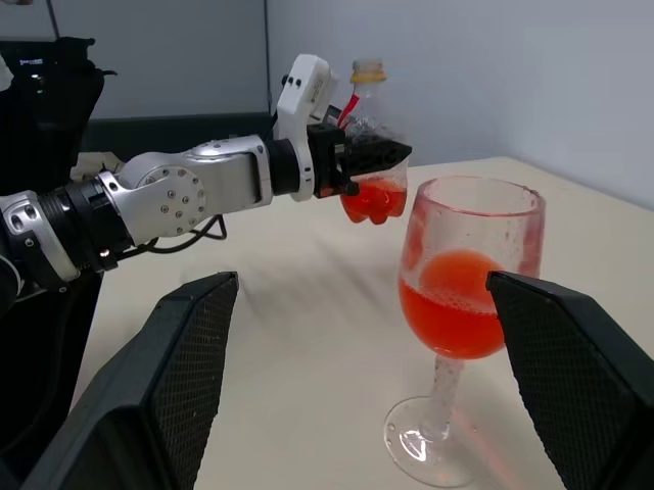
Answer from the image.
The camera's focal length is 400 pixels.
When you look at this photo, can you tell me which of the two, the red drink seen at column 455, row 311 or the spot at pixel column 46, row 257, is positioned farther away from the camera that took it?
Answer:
the spot at pixel column 46, row 257
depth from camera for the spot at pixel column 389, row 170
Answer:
roughly 36.5 cm
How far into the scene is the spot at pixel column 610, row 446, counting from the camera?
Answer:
roughly 6.1 cm
